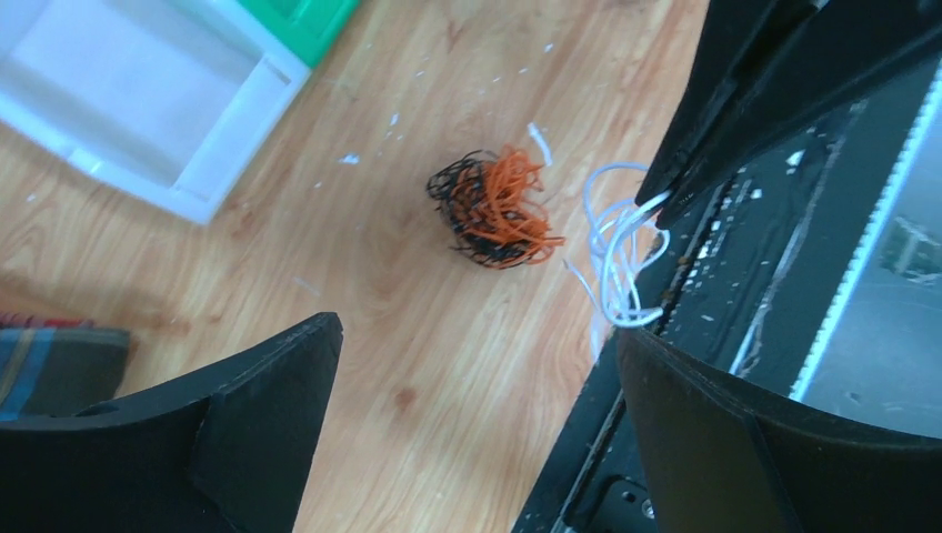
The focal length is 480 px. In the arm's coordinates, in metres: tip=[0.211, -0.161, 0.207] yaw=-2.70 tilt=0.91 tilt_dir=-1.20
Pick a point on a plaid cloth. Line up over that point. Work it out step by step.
Plaid cloth: at (60, 361)
Spot straight below the gripper: (454, 306)
Error right in the image: about -0.202 m
Error up in the image: about -0.026 m
Image right, in the arm's axes = (cos(yaw), sin(yaw)) = (cos(-2.70), sin(-2.70)) = (-0.904, -0.427)
Image up, in the arm's axes = (-sin(yaw), cos(yaw)) = (0.427, -0.904)
Move = error right * image right + error up * image up = -0.202 * (-0.904, -0.427) + (-0.026) * (0.427, -0.904) = (0.172, 0.110) m
New position = tip + move = (0.211, -0.161) + (0.172, 0.110) = (0.383, -0.051) m
Length of the move = sqrt(0.172^2 + 0.110^2) = 0.204 m
Already lined up (within 0.02 m)? 0.204 >= 0.02, so no
